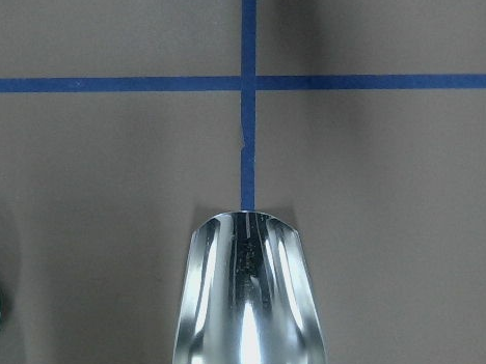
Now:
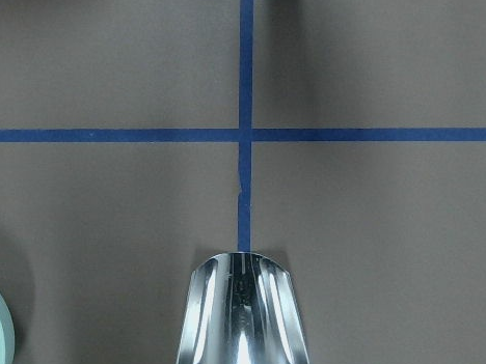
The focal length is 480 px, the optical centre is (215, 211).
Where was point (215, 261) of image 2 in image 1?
[217, 222]
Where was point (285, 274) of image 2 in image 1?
[293, 233]
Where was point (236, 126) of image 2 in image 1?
[238, 72]
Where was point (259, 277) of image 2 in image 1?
[265, 238]
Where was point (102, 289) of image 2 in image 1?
[94, 253]
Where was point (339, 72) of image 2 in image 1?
[351, 12]
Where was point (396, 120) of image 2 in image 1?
[413, 66]
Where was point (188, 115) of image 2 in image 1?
[185, 61]
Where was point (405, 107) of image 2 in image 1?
[423, 51]
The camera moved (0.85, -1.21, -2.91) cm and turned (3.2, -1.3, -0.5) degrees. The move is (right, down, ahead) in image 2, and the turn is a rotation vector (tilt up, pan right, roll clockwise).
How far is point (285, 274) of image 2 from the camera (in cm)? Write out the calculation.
Same point in image 1: (293, 233)
Lens distortion: small
Corrected for the turn = (293, 233) rotated by (-3.2, 1.3, 0.5) degrees = (304, 261)
Disparity in x = 304 - 285 = 19 px
Pixels from centre = 304 - 215 = 89 px
Depth = (focal length × move right - pixels from centre × move ahead) / disparity = (480 × 0.85 - 89 × (-2.91)) / 19 = (408 - (-258.99)) / 19 = 666.99 / 19 = 35.1 cm
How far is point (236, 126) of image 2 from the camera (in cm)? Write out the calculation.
Same point in image 1: (238, 72)
Lens distortion: small
Corrected for the turn = (238, 72) rotated by (-3.2, 1.3, 0.5) degrees = (250, 101)
Disparity in y = 101 - 126 = -25 px
Pixels from centre = 101 - 211 = -110 px
Depth = (focal length × move down - pixels from centre × move ahead) / disparity = (480 × (-1.21) - (-110) × (-2.91)) / (-25) = (-580.8 - 320.1) / (-25) = -900.9 / (-25) = 36.0 cm
